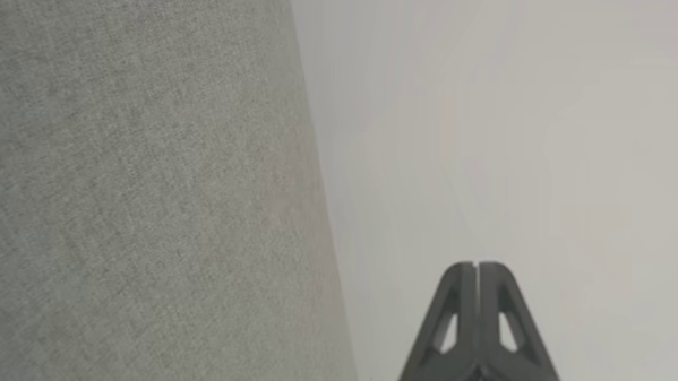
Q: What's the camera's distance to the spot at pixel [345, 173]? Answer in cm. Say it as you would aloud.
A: sixty-six centimetres
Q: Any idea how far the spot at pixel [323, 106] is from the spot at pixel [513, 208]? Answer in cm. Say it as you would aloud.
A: twenty-four centimetres
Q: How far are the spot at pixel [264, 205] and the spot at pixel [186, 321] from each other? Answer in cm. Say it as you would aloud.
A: nine centimetres
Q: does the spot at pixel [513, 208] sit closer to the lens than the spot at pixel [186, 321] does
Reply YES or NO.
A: NO
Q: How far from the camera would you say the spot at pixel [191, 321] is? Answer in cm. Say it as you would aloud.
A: twenty-five centimetres
